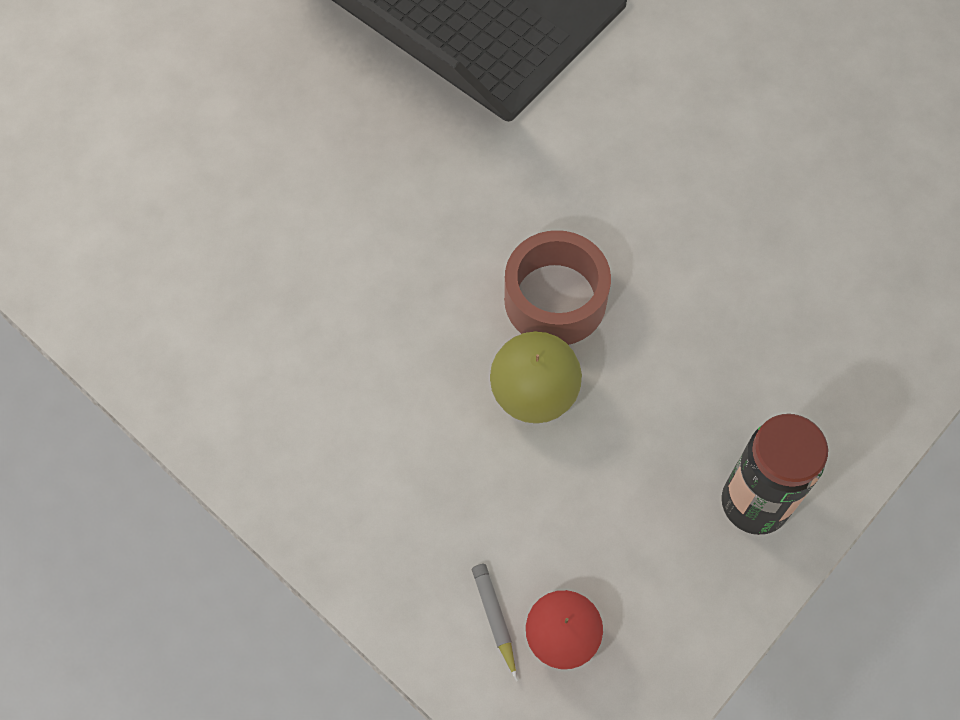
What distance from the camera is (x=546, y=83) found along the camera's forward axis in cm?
127.9

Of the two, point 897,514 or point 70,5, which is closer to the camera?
point 70,5

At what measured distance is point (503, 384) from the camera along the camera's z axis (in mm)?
1082

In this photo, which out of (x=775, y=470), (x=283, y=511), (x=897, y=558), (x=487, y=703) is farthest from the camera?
(x=897, y=558)

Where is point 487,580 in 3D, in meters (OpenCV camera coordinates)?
(0.007, 0.192, 1.060)

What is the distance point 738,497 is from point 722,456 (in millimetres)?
86

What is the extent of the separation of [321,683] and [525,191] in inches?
36.00

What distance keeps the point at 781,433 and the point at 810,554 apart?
0.17m

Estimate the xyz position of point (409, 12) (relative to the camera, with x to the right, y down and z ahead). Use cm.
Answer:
(-7.6, -37.4, 131.4)

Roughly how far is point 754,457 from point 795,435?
36mm

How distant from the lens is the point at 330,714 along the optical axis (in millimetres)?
1794

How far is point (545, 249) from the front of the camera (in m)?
1.17

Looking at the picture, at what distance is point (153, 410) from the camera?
1142mm

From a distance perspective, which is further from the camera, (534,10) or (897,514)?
(897,514)

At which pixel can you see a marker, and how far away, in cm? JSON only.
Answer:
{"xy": [494, 614], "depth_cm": 104.7}

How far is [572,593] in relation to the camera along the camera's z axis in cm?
102.0

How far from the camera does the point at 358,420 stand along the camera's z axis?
3.726 feet

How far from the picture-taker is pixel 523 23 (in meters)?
1.30
